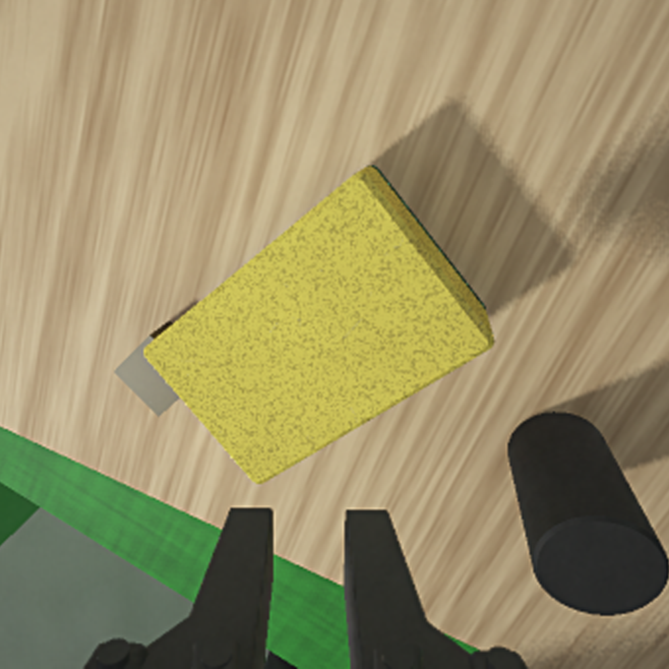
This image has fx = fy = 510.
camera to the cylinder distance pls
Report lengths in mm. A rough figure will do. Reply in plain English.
I'd say 142 mm.

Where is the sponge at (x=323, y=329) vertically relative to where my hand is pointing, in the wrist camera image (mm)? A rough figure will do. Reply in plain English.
Offset is 37 mm up.

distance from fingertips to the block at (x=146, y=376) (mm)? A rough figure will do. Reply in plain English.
Around 117 mm to the block at (x=146, y=376).

